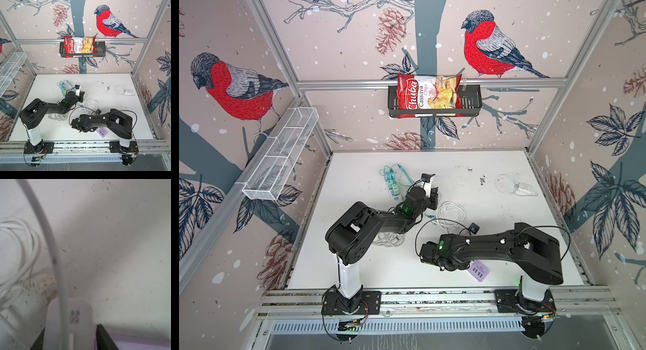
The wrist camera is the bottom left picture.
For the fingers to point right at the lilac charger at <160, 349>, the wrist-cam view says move down.
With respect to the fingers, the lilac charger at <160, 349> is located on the right.
